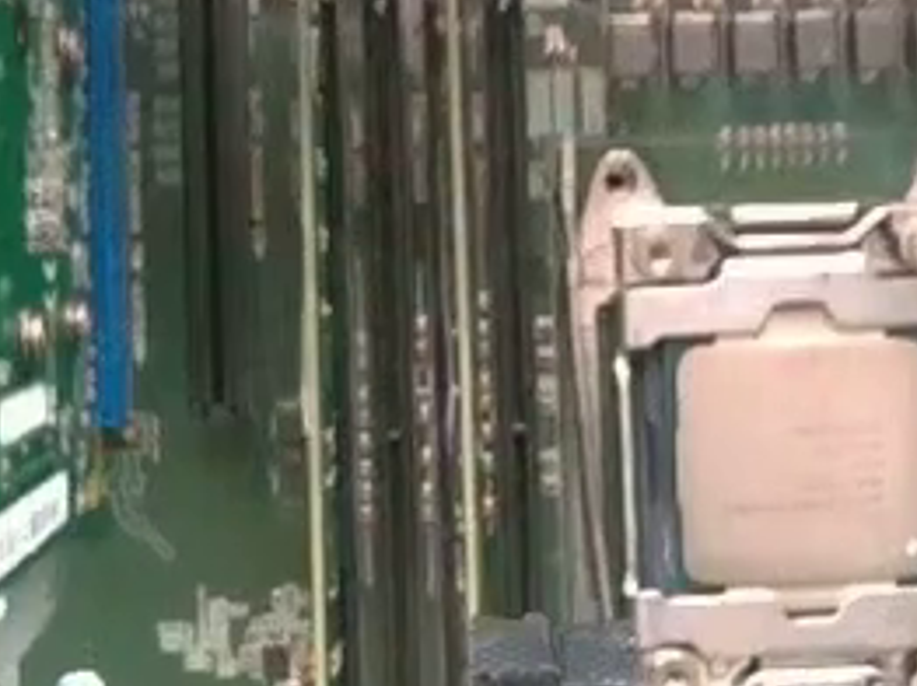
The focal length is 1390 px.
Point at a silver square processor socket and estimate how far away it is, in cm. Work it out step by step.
Location: (806, 421)
Endpoints: (810, 316), (810, 586)
Size in pixels = 586 - 316 = 270 px
Actual size ≈ 4.4 cm
Distance from the camera = focal length * actual size / size in pixels = 1390 * 4.4 / 270 = 22.7 cm
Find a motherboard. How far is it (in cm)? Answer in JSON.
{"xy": [131, 194], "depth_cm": 23.3}
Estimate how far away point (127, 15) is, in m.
0.235
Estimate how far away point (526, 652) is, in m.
0.147
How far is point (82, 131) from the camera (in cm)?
21.9
